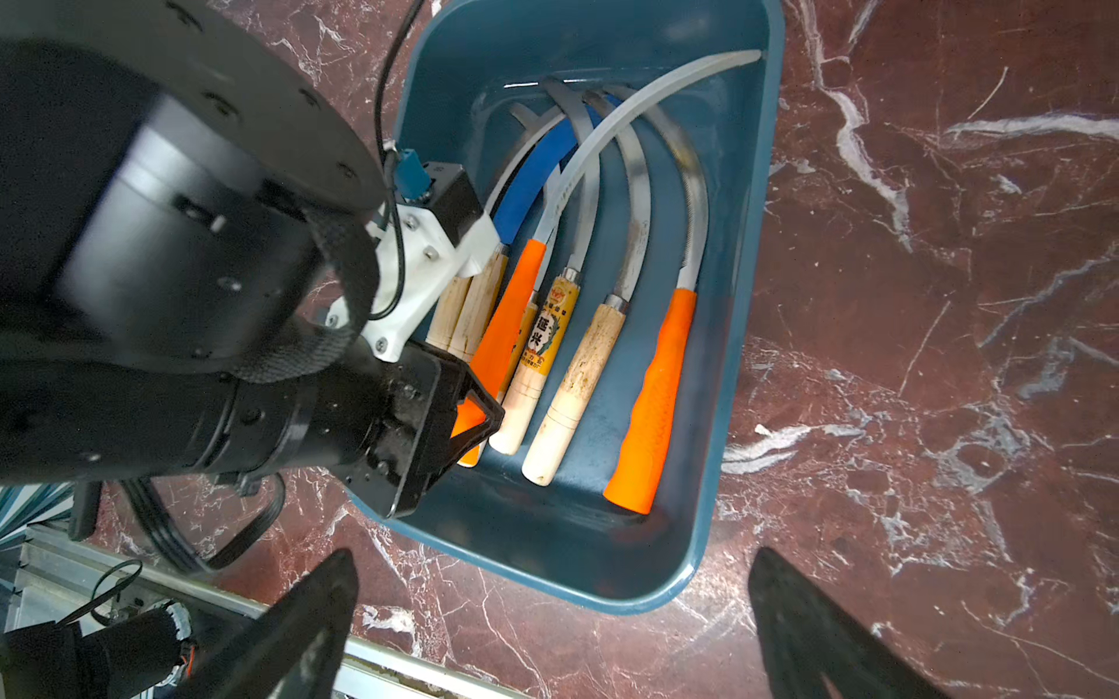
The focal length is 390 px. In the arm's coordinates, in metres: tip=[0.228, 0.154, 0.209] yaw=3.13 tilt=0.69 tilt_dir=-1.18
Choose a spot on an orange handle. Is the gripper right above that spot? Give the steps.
Orange handle: pixel (635, 482)
Going straight down, the gripper lands at: (632, 471)
Gap right in the image ≈ 0.002 m
Gap up in the image ≈ -0.006 m
Image right, in the arm's axes = (cos(yaw), sin(yaw)) = (cos(3.13), sin(3.13)) = (-1.000, 0.012)
Image up, in the arm's axes = (-sin(yaw), cos(yaw)) = (-0.012, -1.000)
Move = gap right × image right + gap up × image up = 0.002 × (-1.000, 0.012) + (-0.006) × (-0.012, -1.000) = (-0.002, 0.006) m
New position = tip + move = (0.228, 0.154) + (-0.002, 0.006) = (0.226, 0.160) m
Length of the move = √((-0.002)² + 0.006²) = 0.006 m
Lined up (within 0.02 m)? 0.006 < 0.02, so yes
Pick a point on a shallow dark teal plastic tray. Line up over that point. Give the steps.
Shallow dark teal plastic tray: pixel (612, 559)
Going straight down, the gripper lands at: (632, 471)
Gap right in the image ≈ -0.011 m
Gap up in the image ≈ -0.049 m
Image right, in the arm's axes = (cos(yaw), sin(yaw)) = (cos(3.13), sin(3.13)) = (-1.000, 0.012)
Image up, in the arm's axes = (-sin(yaw), cos(yaw)) = (-0.012, -1.000)
Move = gap right × image right + gap up × image up = -0.011 × (-1.000, 0.012) + (-0.049) × (-0.012, -1.000) = (0.012, 0.049) m
New position = tip + move = (0.228, 0.154) + (0.012, 0.049) = (0.240, 0.203) m
Length of the move = √(0.012² + 0.049²) = 0.050 m
Lined up to begin with (within 0.02 m)? 0.050 ≥ 0.02, so no
